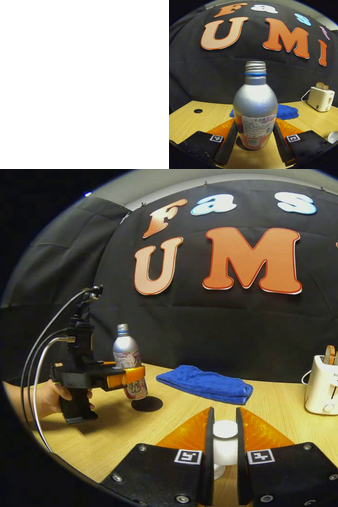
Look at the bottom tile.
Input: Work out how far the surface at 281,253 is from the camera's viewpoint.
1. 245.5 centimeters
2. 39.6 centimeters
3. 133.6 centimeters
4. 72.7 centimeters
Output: 2.
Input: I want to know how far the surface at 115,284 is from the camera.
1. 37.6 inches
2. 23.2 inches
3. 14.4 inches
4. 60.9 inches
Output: 1.
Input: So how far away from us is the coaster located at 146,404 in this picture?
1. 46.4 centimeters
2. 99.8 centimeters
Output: 1.
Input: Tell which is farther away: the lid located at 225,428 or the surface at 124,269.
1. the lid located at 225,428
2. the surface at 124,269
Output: 2.
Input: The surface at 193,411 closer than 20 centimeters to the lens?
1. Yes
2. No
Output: 2.
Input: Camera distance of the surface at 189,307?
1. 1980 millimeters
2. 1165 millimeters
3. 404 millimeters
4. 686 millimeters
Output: 4.
